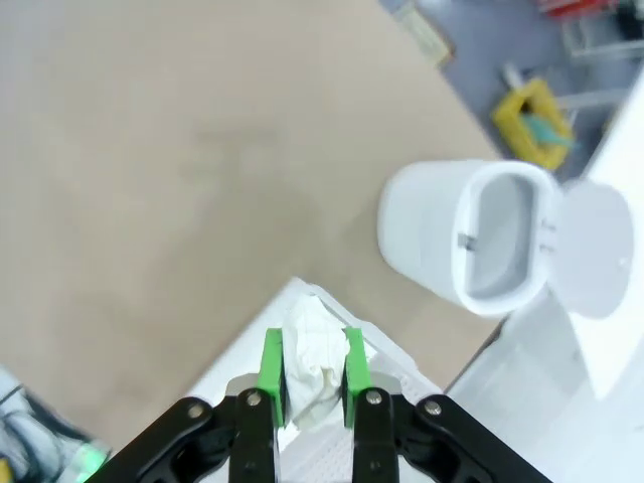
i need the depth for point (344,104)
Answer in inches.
13.9 inches
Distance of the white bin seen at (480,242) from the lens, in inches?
15.4 inches
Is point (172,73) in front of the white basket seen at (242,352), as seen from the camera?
Yep
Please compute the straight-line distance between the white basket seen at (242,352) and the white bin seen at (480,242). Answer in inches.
11.4 inches
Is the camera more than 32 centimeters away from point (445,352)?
Yep
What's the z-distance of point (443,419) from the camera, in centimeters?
9.0 centimeters
